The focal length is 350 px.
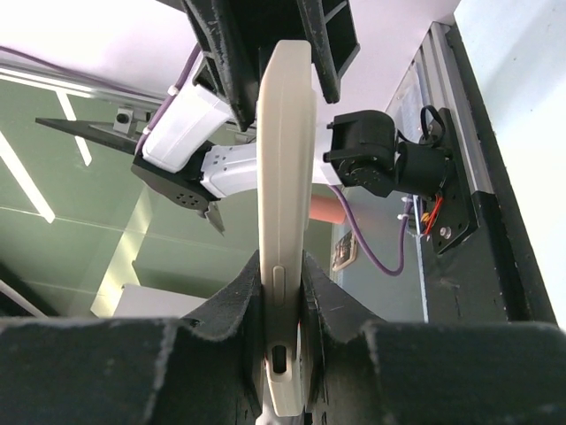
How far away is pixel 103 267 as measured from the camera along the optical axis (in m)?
1.51

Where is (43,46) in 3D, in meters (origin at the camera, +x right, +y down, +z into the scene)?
(-0.499, -0.345, 0.702)

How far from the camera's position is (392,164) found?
1.297 feet

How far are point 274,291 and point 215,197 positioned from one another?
42.7cm

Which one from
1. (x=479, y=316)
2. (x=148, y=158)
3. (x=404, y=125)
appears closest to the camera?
(x=479, y=316)

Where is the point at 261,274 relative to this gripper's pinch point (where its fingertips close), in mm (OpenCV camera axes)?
(-6, 1, -49)

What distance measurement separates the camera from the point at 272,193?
0.280 feet

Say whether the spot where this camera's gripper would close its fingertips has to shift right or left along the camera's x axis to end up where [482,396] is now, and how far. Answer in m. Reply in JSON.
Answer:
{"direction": "right", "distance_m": 0.018}

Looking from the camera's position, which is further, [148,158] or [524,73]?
[148,158]

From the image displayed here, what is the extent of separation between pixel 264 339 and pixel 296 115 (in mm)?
69

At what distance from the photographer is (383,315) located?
0.54m

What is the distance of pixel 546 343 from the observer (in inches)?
1.30

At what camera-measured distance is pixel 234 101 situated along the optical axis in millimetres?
139

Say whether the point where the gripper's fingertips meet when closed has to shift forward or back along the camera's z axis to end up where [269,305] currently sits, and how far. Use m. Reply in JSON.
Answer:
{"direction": "back", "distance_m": 0.047}

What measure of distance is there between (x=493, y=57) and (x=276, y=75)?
16.55 inches

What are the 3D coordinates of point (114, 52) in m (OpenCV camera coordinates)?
(-0.351, -0.329, 0.696)

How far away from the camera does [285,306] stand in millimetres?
103

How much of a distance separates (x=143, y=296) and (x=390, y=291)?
114.8 centimetres

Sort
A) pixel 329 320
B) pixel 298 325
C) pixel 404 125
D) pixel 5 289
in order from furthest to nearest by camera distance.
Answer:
pixel 5 289 → pixel 404 125 → pixel 298 325 → pixel 329 320

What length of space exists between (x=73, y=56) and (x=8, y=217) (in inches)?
40.43

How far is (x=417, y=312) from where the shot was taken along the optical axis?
0.44 m

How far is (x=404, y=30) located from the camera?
0.60m

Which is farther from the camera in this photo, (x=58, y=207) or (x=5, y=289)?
(x=5, y=289)

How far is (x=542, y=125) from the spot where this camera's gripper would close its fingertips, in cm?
28.8

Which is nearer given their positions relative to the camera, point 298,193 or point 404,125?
point 298,193

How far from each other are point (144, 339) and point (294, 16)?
19.5cm

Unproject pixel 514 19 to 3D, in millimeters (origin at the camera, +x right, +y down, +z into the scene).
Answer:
(247, -212, 371)
